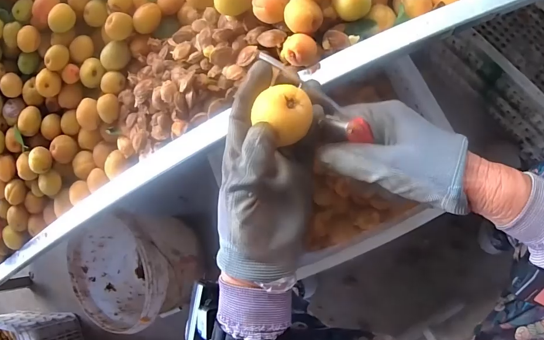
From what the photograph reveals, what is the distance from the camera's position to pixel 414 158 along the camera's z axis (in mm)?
231

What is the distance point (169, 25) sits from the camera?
43.8cm

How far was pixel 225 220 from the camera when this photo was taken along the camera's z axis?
267 mm

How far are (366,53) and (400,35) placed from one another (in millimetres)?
38

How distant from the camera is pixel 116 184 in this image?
0.415m

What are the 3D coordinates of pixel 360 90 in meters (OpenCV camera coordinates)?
(0.181, -0.168, 0.722)

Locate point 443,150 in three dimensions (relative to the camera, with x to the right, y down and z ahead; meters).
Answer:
(0.116, -0.013, 0.225)

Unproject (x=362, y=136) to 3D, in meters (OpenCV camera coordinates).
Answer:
(0.064, -0.024, 0.249)

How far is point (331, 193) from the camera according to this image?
687 millimetres

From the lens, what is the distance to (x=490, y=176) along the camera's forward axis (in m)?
0.218

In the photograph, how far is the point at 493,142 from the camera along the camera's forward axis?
69.5 centimetres

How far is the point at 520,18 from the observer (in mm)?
656

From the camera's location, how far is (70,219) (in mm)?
432
